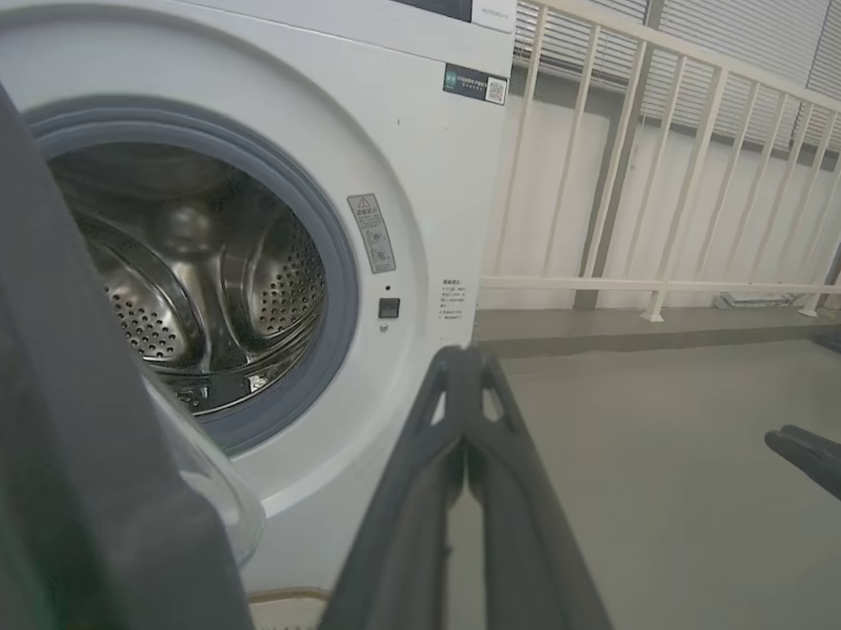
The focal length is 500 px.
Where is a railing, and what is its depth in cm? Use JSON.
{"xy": [828, 231], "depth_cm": 192.4}
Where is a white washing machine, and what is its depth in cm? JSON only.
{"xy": [252, 70], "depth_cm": 38.2}
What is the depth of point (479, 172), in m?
0.477
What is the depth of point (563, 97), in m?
1.436
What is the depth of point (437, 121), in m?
0.442
